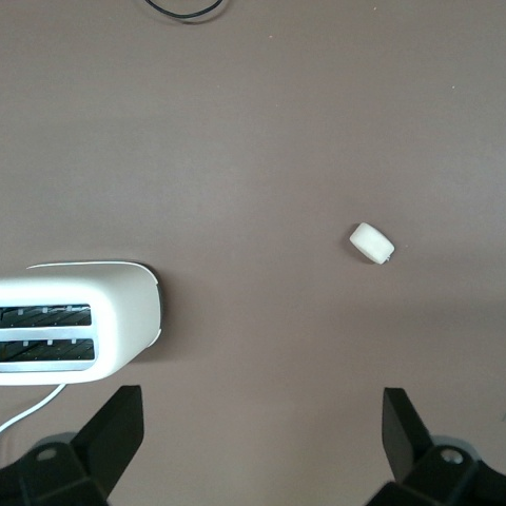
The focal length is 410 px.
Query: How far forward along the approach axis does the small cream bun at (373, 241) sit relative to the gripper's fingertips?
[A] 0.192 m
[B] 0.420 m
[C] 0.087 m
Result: [B] 0.420 m
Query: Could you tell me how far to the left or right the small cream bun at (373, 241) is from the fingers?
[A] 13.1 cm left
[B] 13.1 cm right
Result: [B] 13.1 cm right
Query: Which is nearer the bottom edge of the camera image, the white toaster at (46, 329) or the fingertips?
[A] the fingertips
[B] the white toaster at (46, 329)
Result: [A] the fingertips
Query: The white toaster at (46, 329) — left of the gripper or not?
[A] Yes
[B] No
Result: [A] Yes
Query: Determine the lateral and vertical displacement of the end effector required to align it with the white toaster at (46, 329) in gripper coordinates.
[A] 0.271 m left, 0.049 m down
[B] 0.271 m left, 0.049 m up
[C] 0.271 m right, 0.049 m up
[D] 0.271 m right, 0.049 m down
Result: [A] 0.271 m left, 0.049 m down
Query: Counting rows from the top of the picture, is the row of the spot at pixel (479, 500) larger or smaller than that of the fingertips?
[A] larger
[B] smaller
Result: [A] larger
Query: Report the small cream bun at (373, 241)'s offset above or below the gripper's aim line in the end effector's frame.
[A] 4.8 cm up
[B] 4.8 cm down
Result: [A] 4.8 cm up
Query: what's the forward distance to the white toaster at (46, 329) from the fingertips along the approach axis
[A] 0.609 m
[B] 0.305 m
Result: [B] 0.305 m
